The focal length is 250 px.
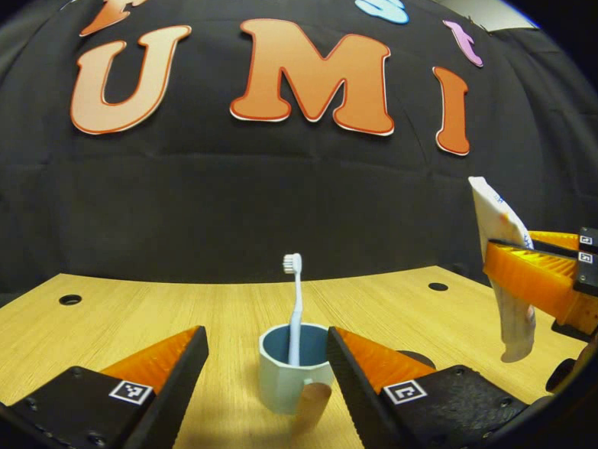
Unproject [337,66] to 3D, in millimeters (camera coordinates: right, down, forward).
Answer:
(109, -430, 471)

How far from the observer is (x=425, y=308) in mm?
481

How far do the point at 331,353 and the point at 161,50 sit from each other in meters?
0.670

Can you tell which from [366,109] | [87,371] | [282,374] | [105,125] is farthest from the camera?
[366,109]

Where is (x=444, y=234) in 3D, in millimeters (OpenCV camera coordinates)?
(497, 37, 722)

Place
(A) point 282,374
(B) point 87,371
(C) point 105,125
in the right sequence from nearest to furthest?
(B) point 87,371, (A) point 282,374, (C) point 105,125

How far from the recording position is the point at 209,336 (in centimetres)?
36.0

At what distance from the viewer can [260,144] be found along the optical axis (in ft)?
1.608

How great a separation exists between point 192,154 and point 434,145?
0.650m

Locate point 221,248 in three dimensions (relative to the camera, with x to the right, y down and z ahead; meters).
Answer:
(-0.179, 0.063, 0.540)

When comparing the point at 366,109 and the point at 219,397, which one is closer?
the point at 219,397

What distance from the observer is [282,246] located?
1.903 ft

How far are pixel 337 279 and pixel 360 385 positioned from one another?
0.585 meters

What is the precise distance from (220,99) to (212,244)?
0.370 m

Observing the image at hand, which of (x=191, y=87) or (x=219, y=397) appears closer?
(x=219, y=397)

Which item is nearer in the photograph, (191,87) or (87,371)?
(87,371)

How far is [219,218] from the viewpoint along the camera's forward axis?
1.696 feet

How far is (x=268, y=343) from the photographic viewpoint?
23.6 centimetres

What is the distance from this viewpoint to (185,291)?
51.1cm

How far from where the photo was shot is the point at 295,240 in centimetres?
58.4

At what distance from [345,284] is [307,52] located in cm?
66.5

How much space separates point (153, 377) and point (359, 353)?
103mm

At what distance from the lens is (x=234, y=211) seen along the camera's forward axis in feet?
1.712
